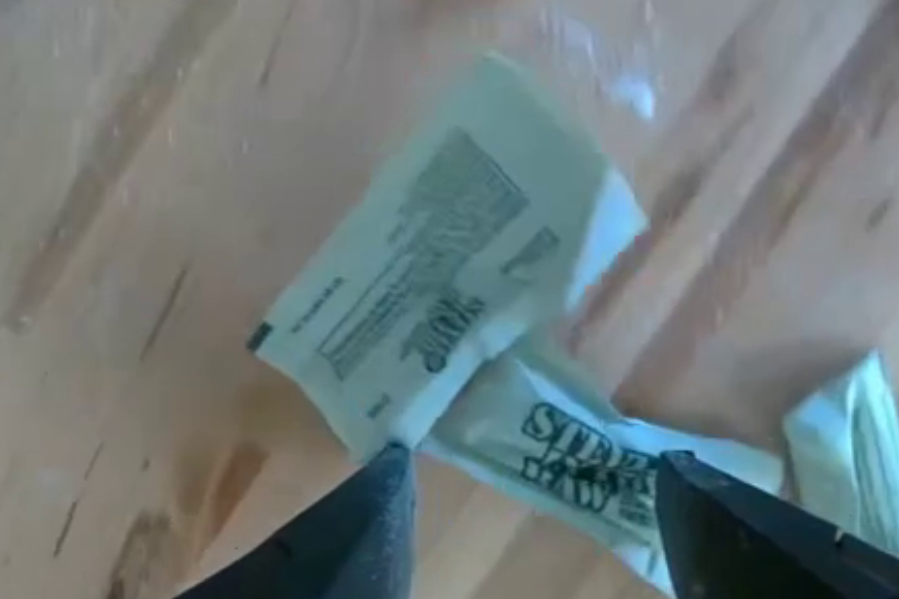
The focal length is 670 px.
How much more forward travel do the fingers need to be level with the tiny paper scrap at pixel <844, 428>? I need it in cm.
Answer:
1.4 cm
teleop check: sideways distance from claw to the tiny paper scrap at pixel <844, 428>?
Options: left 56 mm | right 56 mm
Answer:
right 56 mm
